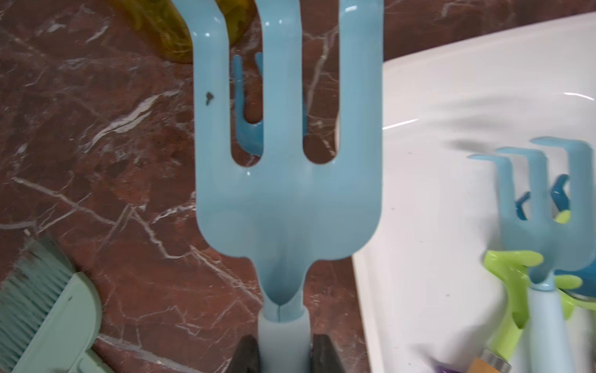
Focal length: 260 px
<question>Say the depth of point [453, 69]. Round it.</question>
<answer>8 inches</answer>
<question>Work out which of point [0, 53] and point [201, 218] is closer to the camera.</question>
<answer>point [201, 218]</answer>
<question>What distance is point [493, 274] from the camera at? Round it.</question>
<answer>9 inches</answer>
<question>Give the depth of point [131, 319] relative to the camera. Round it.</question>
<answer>10 inches</answer>
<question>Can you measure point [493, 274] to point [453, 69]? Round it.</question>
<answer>6 inches</answer>
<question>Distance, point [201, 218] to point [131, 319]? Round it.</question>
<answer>9 inches</answer>
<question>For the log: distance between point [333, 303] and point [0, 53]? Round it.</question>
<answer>19 inches</answer>
